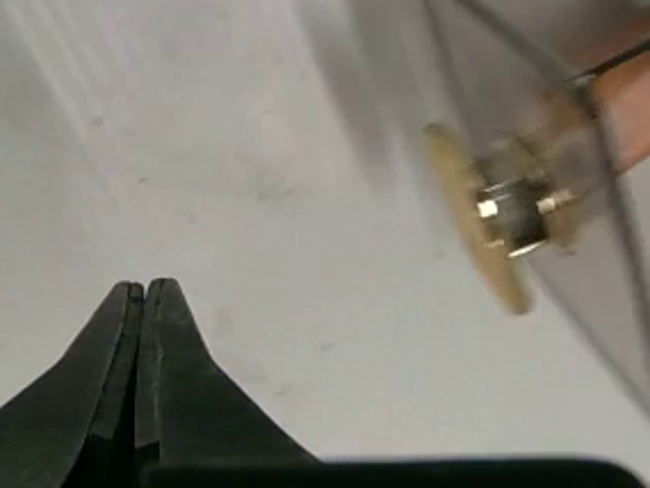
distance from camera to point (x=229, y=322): 22.5 centimeters
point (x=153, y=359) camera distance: 10.6 centimeters
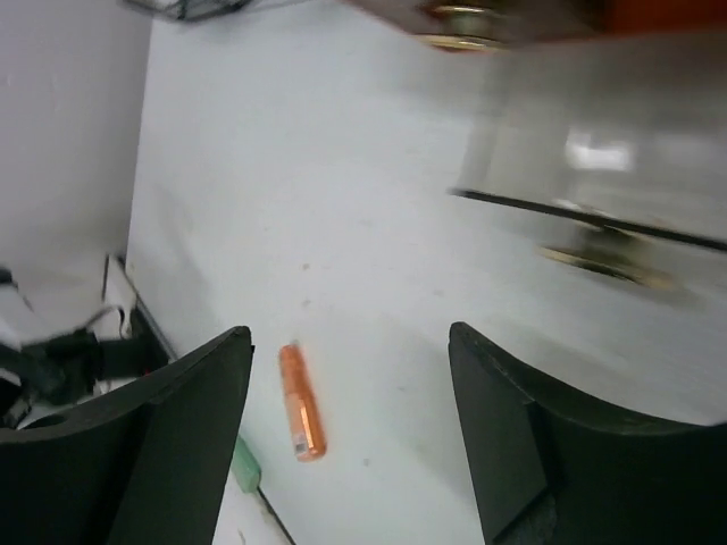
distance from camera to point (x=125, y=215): 85.7 centimeters
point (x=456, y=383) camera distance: 13.8 centimeters
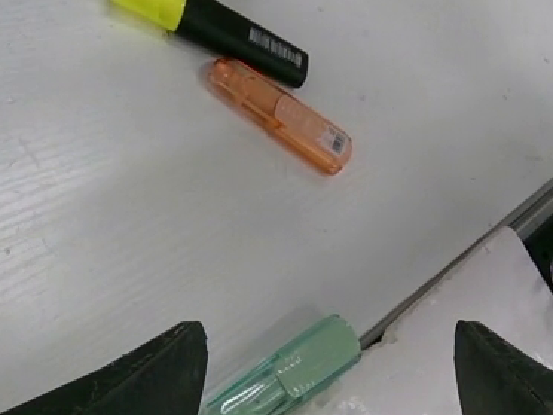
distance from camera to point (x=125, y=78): 28.7 centimeters
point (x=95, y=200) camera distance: 25.7 centimeters
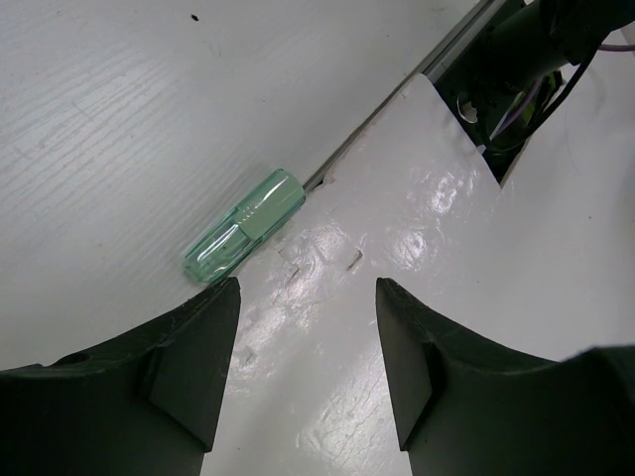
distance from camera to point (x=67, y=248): 18.3 centimeters
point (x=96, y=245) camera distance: 18.9 centimeters
